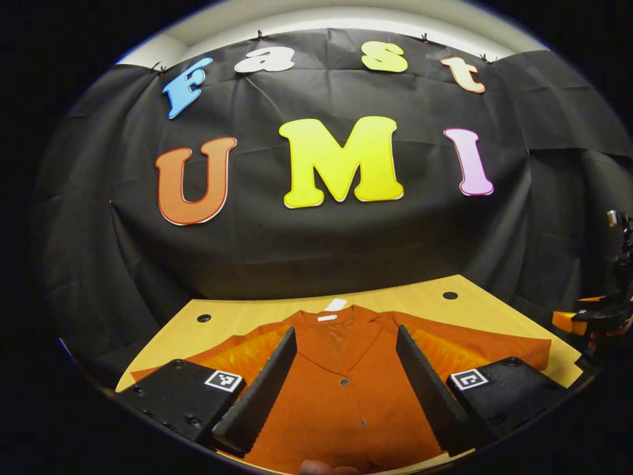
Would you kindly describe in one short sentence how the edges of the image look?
The view is curved by a wide-angle lens, and the corners fade to black.
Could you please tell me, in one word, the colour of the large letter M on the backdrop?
Yellow
how far away is the rust-orange jacket @ (341, 389) from the camera in this shot
Roughly is fine.
about 0.28 m
depth from camera for pixel (521, 306)
Roughly is fine.
about 0.57 m
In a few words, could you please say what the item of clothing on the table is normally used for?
Wearing over other clothes
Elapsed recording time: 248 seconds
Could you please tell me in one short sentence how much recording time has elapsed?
The elapsed recording time is 248 seconds.
Can you tell how far pixel (507, 318) is from the camera? Roughly is fine.
about 0.34 m
